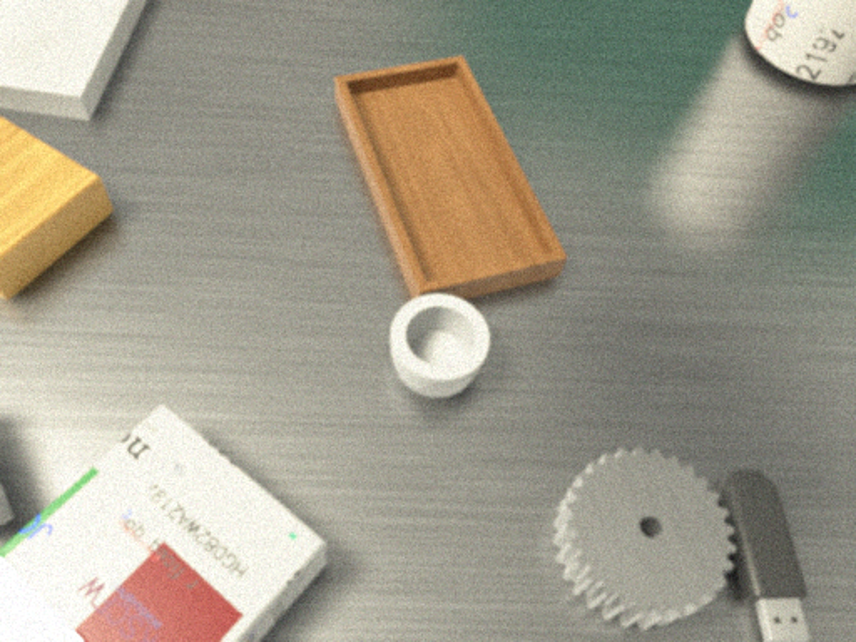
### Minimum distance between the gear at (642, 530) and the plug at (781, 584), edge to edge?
roughly 0.5 cm

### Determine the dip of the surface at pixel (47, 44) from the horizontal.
roughly 0°

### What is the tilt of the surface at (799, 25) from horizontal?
roughly 90°

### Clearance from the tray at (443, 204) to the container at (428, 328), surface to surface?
roughly 0.5 cm

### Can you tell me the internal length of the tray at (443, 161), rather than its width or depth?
roughly 10.6 cm

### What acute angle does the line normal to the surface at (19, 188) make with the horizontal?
roughly 90°

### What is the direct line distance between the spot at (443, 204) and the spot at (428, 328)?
roughly 5.8 cm

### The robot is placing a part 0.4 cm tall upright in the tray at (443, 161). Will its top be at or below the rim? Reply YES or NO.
YES

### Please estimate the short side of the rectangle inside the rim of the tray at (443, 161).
roughly 5.1 cm

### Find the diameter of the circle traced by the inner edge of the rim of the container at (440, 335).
roughly 2.3 cm

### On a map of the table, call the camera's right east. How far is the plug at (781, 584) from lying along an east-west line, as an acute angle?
roughly 88°

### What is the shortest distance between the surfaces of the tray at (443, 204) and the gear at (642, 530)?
roughly 7.6 cm

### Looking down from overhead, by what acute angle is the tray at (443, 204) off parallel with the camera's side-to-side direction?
roughly 71°

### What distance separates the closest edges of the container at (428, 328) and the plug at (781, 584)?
roughly 8.7 cm

